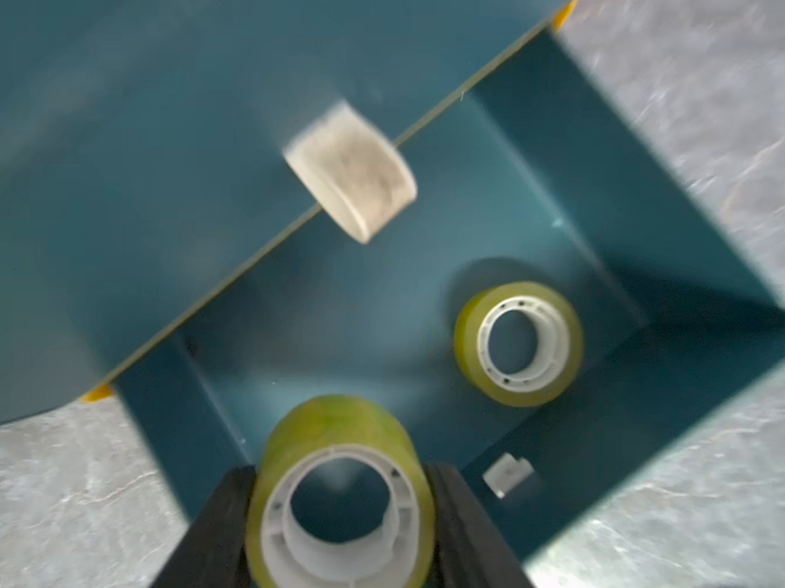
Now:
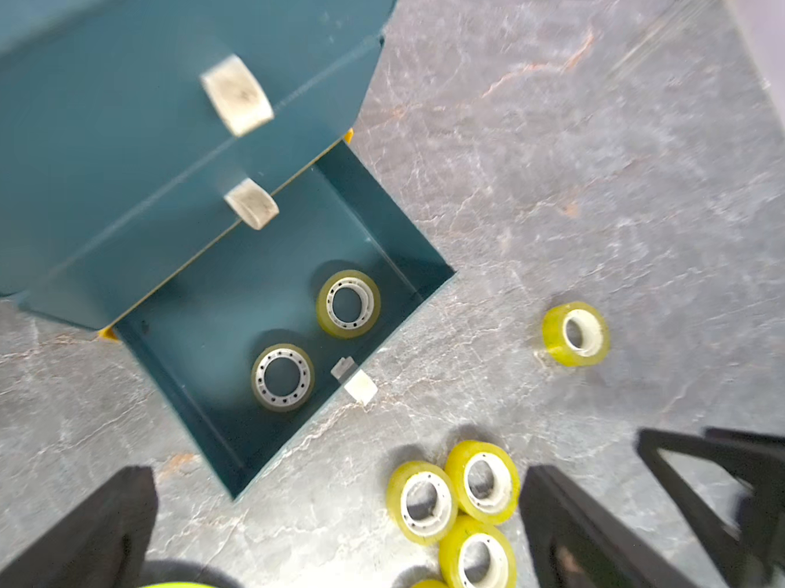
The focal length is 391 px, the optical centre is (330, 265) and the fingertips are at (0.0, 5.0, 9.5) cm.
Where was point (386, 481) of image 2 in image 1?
out of view
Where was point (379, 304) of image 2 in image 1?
[580, 350]
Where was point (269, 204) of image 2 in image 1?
[392, 176]
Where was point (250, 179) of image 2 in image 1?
[347, 105]
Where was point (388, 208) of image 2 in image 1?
[633, 168]
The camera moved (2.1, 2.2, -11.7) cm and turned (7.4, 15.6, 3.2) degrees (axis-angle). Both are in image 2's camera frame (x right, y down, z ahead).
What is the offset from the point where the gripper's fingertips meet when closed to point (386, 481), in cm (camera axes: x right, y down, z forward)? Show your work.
Same point in image 1: out of view, so can't triangulate
Depth by eye ≈ 27.7 cm
Right of the camera ≈ 3.9 cm
Down from the camera ≈ 14.3 cm
From the fingertips = (right, down, depth) - fingertips = (3.9, 14.3, 27.7) - (0.0, 5.0, 9.5) = (3.9, 9.3, 18.2) cm
Would the fingertips close on that exact spot? no
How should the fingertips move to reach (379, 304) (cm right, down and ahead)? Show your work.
Same point in image 1: (580, 350)
Lens distortion: small
Corrected for the turn = (580, 350) rotated by (-7.4, -15.6, -3.2) degrees = (460, 381)
Shift in x = 460 - 379 = 81 px
Pixels from centre = 460 - 330 = 130 px
Depth = (focal length · move right - pixels from centre · move ahead) / shift = (391 · 2.1 - 130 · (-11.7)) / 81 = (821.1 - (-1521)) / 81 = 2342.1 / 81 = 28.9 cm
Right of the camera ≈ 3.6 cm
Down from the camera ≈ 2.7 cm
From the fingertips = (right, down, depth) - fingertips = (3.6, 2.7, 28.9) - (0.0, 5.0, 9.5) = (3.6, -2.3, 19.4) cm
Would the fingertips close on that exact spot? no
